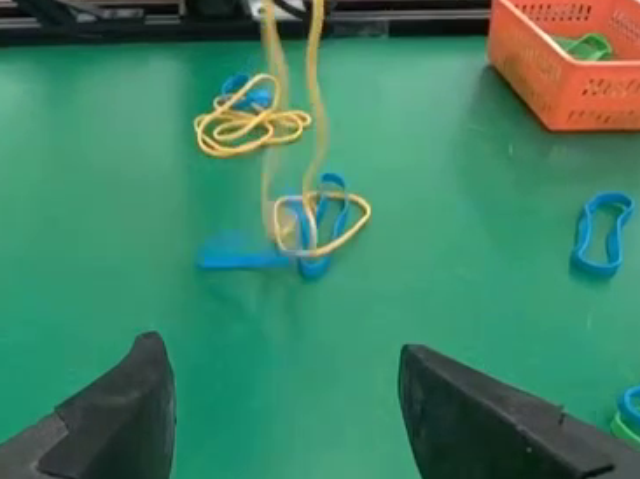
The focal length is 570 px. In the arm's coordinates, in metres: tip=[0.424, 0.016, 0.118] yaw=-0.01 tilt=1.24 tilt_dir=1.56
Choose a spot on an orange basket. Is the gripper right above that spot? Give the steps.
Orange basket: pixel (630, 91)
Where the gripper would land: below the picture
Error right in the picture ≈ 0.250 m
Error up in the picture ≈ 0.293 m
Picture right, in the arm's axes = (cos(yaw), sin(yaw)) = (cos(-0.01), sin(-0.01)) = (1.000, -0.010)
Picture up, in the arm's axes = (-sin(yaw), cos(yaw)) = (0.010, 1.000)
Move = error right × picture right + error up × picture up = 0.250 × (1.000, -0.010) + 0.293 × (0.010, 1.000) = (0.253, 0.290) m
Goal = tip + move = (0.424, 0.016) + (0.253, 0.290) = (0.677, 0.306) m
Length of the move = √(0.253² + 0.290²) = 0.385 m
Lined up (within 0.02 m)? 0.385 ≥ 0.02, so no
